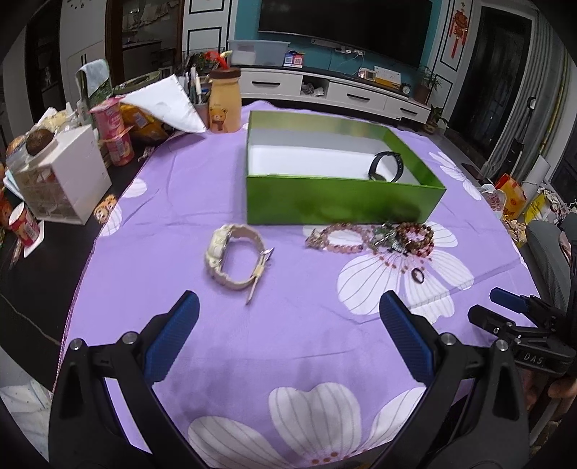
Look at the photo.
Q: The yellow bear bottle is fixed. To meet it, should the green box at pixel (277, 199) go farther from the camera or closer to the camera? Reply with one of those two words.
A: farther
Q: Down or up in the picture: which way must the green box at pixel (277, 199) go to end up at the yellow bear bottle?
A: up
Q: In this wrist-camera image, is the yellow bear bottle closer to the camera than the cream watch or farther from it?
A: farther
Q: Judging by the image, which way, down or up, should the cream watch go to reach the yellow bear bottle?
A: up
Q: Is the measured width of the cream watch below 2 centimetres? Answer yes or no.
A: no
